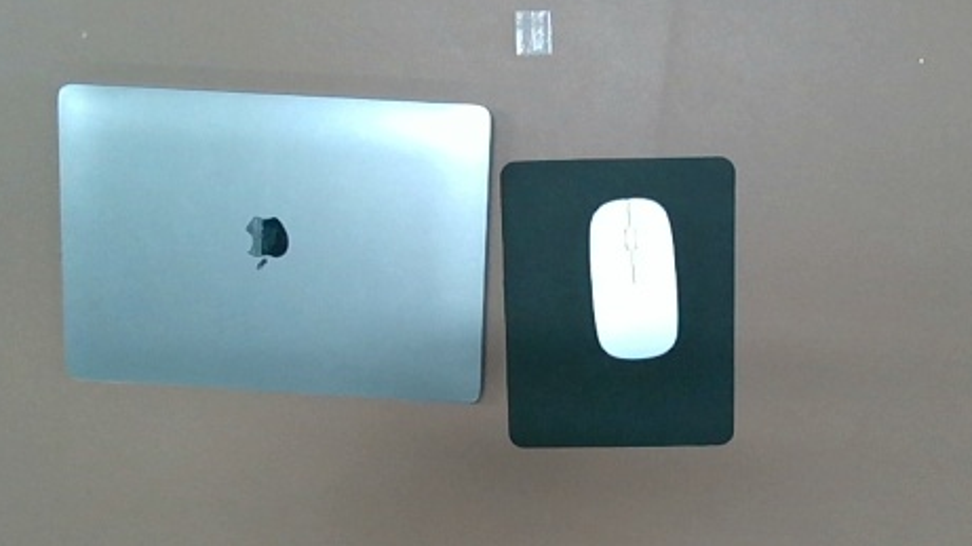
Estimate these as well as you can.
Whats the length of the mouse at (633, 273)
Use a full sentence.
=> Taking its longest dimension, the mouse at (633, 273) measures about 115 mm.
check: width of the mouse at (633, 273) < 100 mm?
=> Yep.
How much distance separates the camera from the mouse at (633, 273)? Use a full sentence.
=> Relative to the camera, the mouse at (633, 273) sits at a depth of 576 mm.
